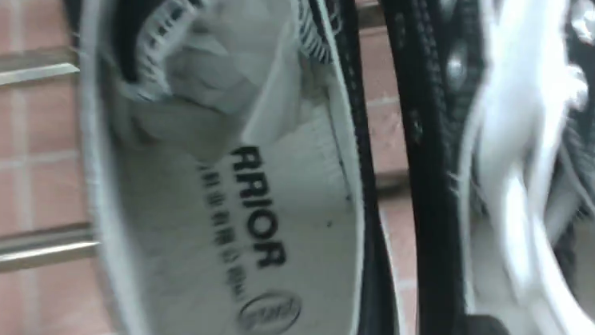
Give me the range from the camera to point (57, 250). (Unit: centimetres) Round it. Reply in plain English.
I'd say 23 centimeters.
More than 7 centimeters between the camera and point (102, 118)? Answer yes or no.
Yes.
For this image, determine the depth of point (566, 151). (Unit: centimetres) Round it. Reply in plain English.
I'd say 15 centimeters.
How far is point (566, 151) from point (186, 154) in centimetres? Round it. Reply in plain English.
roughly 10 centimeters
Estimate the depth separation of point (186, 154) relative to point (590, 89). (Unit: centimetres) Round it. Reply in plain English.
Around 5 centimeters deeper.
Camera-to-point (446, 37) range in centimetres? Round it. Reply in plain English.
It's 15 centimeters away.
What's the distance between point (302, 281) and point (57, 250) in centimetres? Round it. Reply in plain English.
It comes to 9 centimeters.
